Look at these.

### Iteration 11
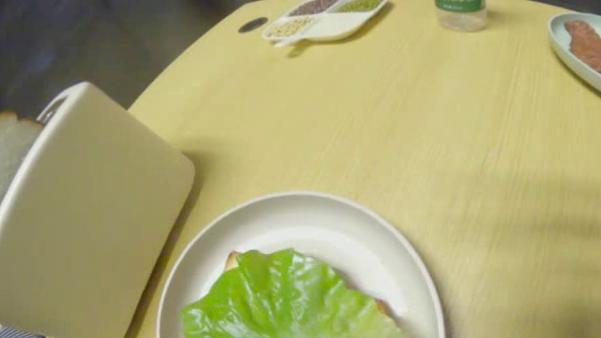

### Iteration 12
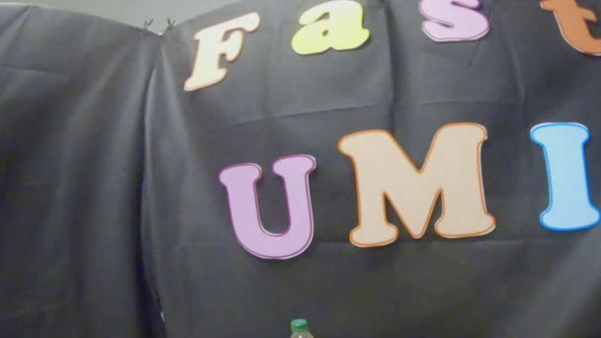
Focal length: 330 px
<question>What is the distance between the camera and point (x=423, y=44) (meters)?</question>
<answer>Point (x=423, y=44) is at a depth of 0.87m.</answer>
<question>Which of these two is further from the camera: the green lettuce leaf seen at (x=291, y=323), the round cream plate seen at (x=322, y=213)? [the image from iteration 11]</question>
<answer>Of the two, the green lettuce leaf seen at (x=291, y=323) and the round cream plate seen at (x=322, y=213), the farther is the round cream plate.</answer>
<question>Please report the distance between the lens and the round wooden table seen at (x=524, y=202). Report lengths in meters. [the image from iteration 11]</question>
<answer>The distance between the lens and the round wooden table seen at (x=524, y=202) is 0.20m.</answer>
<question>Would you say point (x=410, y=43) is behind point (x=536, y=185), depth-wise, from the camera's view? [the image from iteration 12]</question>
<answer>Yes</answer>
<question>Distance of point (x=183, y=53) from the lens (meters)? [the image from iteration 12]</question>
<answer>Point (x=183, y=53) has a depth from the camera of 1.21m.</answer>
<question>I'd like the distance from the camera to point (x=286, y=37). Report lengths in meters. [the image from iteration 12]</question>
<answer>Looking through the camera, point (x=286, y=37) is about 1.05m away.</answer>
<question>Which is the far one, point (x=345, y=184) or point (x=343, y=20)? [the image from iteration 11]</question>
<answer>Between point (x=345, y=184) and point (x=343, y=20), the greater distance from the camera belongs to point (x=343, y=20).</answer>
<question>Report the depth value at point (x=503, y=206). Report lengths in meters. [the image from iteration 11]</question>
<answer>The distance between the lens and point (x=503, y=206) is 0.20m.</answer>
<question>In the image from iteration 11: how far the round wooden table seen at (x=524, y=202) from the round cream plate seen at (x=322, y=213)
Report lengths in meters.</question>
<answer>distance from the round wooden table seen at (x=524, y=202) to the round cream plate seen at (x=322, y=213) is roughly 0.15m</answer>
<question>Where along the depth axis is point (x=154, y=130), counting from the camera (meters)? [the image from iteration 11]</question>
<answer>Point (x=154, y=130) has a depth from the camera of 0.44m.</answer>
